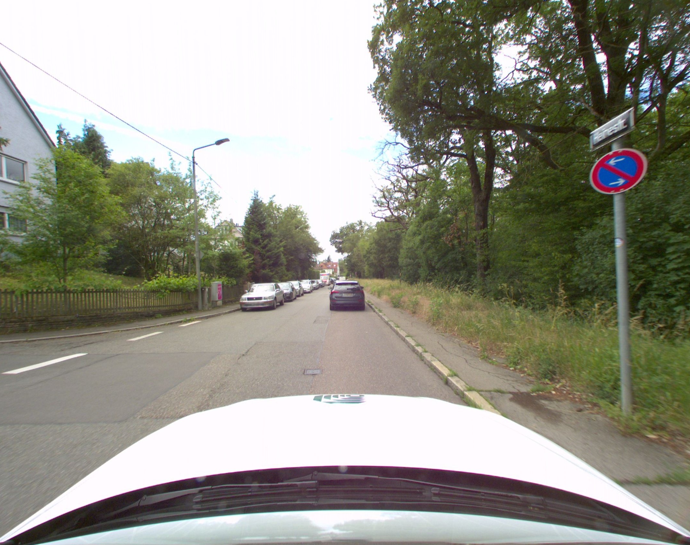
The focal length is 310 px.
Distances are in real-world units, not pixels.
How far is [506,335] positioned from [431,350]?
4.50ft

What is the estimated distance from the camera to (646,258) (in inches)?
296

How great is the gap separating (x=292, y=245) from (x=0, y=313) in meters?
39.4

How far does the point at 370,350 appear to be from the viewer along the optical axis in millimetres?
6673

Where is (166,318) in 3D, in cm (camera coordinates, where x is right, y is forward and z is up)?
(-706, 1205, -180)

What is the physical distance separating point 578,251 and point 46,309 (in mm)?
15711

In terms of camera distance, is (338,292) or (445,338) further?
(338,292)

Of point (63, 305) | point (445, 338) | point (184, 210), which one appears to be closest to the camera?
point (445, 338)

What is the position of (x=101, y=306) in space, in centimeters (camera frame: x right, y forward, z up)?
(-887, 1106, -123)

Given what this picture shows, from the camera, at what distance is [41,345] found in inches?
287

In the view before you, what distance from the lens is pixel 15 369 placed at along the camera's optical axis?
205 inches

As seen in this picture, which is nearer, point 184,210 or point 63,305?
point 63,305

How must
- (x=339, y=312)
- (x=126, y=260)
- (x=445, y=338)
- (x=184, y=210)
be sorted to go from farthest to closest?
(x=126, y=260) → (x=184, y=210) → (x=339, y=312) → (x=445, y=338)

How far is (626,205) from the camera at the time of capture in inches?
304

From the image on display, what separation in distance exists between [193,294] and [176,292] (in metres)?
1.37

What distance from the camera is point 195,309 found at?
1477 cm

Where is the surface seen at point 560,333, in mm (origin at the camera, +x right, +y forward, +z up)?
(3422, 5101, -960)

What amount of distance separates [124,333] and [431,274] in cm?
2204

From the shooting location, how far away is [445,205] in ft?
75.5

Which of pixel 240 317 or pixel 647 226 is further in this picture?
pixel 240 317

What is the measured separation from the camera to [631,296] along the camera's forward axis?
783 centimetres

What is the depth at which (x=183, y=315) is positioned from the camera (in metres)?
13.1

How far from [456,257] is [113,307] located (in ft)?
62.4
